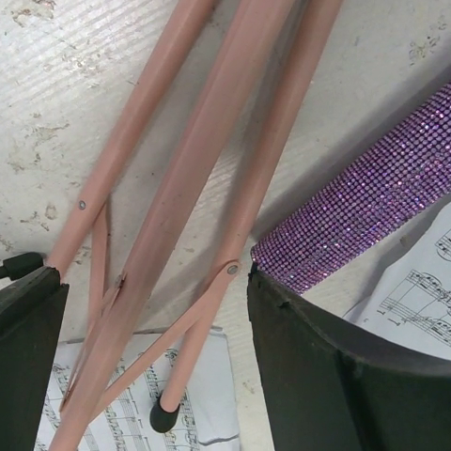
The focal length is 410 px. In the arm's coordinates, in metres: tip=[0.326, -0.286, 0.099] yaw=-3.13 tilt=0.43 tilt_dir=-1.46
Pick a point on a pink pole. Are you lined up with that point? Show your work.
Pink pole: pixel (289, 103)
Spot straight below the gripper: (159, 235)
Error right in the image ~ 0.059 m
Error up in the image ~ 0.050 m
Image right, in the arm's axes = (cos(yaw), sin(yaw)) = (cos(-3.13), sin(-3.13)) = (-1.000, -0.012)
Image up, in the arm's axes = (-sin(yaw), cos(yaw)) = (0.012, -1.000)
Move = error right * image right + error up * image up = 0.059 * (-1.000, -0.012) + 0.050 * (0.012, -1.000) = (-0.058, -0.051) m
Target = tip + move = (0.326, -0.286) + (-0.058, -0.051) = (0.268, -0.337) m
Distance to move = sqrt((-0.058)**2 + (-0.051)**2) = 0.077 m
Lined up (within 0.02 m)? 0.077 >= 0.02, so no
